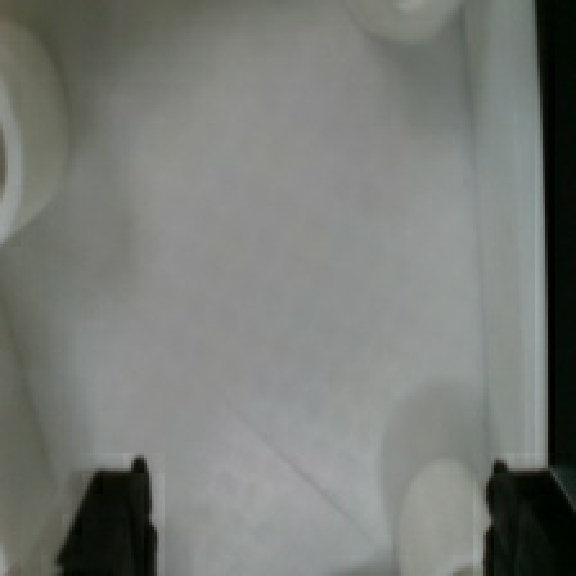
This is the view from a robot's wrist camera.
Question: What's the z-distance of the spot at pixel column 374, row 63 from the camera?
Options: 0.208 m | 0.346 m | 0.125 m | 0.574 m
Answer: 0.125 m

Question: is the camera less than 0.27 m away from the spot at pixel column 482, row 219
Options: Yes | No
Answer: Yes

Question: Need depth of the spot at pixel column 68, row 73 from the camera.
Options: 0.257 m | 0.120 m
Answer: 0.120 m

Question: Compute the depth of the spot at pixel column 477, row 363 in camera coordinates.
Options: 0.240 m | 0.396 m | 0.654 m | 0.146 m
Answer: 0.146 m

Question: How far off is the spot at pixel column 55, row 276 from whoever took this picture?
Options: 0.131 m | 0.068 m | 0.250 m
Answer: 0.131 m

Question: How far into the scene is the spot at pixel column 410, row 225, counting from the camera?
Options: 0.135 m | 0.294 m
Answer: 0.135 m

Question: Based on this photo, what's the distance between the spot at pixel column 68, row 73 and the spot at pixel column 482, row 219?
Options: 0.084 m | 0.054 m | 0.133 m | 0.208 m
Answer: 0.133 m

